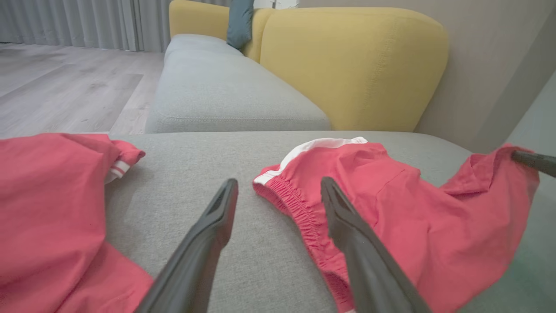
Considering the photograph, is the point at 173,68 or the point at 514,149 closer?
the point at 514,149

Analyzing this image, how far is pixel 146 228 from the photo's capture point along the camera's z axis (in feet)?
0.663

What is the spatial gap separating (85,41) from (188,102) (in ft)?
11.119

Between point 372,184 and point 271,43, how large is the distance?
1.280 m

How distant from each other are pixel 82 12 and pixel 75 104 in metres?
2.326

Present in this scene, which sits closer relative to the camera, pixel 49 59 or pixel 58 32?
pixel 49 59

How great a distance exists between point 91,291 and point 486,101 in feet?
3.042

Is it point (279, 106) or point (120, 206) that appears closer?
point (120, 206)

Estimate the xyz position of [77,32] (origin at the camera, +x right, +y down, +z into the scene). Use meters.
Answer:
(-2.567, -1.716, 2.557)

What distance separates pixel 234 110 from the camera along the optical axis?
1.953ft

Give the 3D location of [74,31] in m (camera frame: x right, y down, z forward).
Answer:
(-2.592, -1.724, 2.537)

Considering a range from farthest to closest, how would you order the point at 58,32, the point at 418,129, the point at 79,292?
1. the point at 58,32
2. the point at 418,129
3. the point at 79,292

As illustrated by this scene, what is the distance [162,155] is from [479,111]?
863 mm

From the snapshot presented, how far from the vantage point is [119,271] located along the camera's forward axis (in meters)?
0.157

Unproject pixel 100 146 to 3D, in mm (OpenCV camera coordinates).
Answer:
(-179, -20, 209)

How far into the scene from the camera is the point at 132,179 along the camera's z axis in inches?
9.97

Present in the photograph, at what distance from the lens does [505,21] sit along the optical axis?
21.34 inches

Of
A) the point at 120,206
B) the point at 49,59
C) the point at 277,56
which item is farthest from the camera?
the point at 49,59

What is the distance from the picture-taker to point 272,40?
4.198ft

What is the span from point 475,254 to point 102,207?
34.0cm

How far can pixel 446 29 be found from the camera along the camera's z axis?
68.9 cm

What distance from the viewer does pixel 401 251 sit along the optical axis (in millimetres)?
201

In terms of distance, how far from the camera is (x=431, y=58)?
62.1 centimetres
